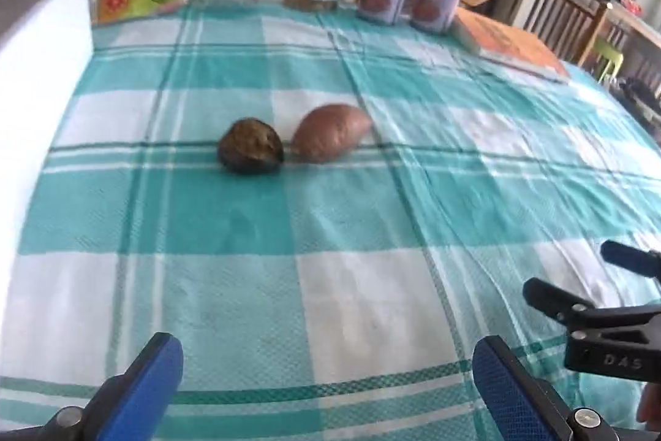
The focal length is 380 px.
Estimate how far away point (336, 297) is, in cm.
20.0
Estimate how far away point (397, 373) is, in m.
0.177
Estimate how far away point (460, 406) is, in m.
0.169
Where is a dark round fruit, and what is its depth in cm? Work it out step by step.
Position in the image: (251, 146)
Opposite edges: (217, 145), (283, 145)
Span in pixels = 283 - 217 = 66 px
True span ≈ 4.4 cm
Distance = focal length · true span / span in pixels = 380 · 4.4 / 66 = 25.3 cm
